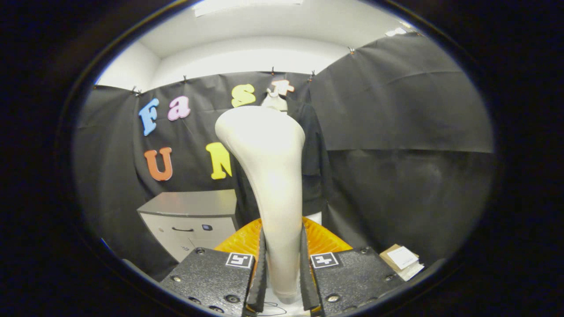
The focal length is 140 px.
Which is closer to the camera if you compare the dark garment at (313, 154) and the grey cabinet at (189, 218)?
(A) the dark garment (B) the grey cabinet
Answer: B
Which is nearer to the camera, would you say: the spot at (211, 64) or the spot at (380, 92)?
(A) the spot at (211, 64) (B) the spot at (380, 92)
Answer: B
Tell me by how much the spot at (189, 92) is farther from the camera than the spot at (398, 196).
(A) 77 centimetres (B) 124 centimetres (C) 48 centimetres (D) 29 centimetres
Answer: D
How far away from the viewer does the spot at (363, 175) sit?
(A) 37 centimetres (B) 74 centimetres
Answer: B
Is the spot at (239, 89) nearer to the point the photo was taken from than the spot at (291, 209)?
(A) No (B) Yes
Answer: A
